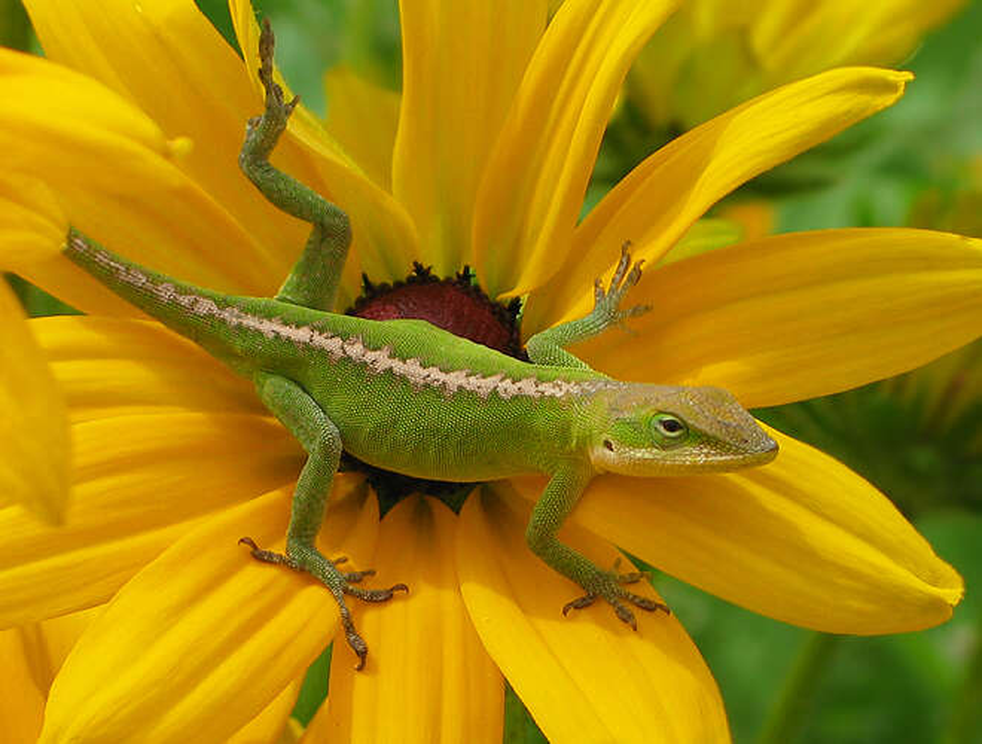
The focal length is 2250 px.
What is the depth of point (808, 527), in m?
0.180
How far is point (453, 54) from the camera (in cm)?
19.6
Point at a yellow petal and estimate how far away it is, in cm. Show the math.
Pixel: (781, 542)
Endpoints: (520, 482), (960, 587)
Apparent size = √((960 − 520)² + (587 − 482)²) = 452 px
Physical size ≈ 3.6 cm
Depth = focal length × physical size / apparent size = 2250 × 3.6 / 452 = 17.9 cm
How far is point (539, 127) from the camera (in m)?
0.195
